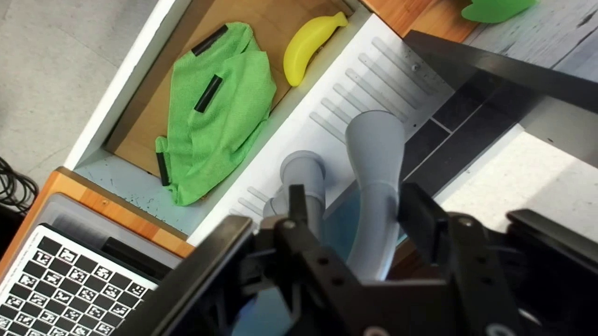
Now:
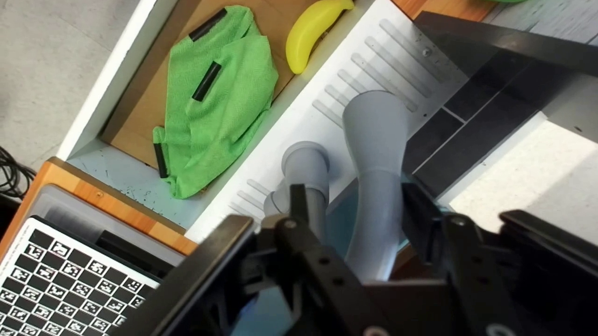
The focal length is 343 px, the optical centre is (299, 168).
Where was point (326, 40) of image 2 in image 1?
[322, 55]
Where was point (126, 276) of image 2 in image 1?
[131, 281]
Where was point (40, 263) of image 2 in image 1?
[47, 269]
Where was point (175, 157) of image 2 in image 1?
[177, 165]
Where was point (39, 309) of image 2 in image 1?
[45, 314]
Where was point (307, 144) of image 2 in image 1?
[304, 154]
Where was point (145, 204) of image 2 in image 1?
[148, 211]
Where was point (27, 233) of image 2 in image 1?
[36, 240]
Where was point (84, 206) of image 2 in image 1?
[90, 214]
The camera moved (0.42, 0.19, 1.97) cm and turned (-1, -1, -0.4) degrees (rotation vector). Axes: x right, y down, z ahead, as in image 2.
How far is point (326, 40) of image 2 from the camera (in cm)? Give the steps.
Match in image 1: (322, 55)
Lens distortion: small
Without the rotation = (322, 55) rotated by (1, 1, 0.4) degrees = (329, 48)
Disparity in y = 48 − 40 = 8 px, too small to triangulate
Estimated depth ≈ 37.4 cm
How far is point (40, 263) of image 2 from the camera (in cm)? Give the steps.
Match in image 1: (47, 269)
Lens distortion: small
Without the rotation = (47, 269) rotated by (1, 1, 0.4) degrees = (57, 260)
Disparity in x = 57 − 40 = 17 px
Pixels from centre = 57 − 299 = -242 px
Depth = (focal length × move right − pixels from centre × move ahead) / disparity = (343 × 0.42 − (-242) × 1.97) / 17 = (144.06 − (-476.74)) / 17 = 620.8 / 17 = 36.5 cm
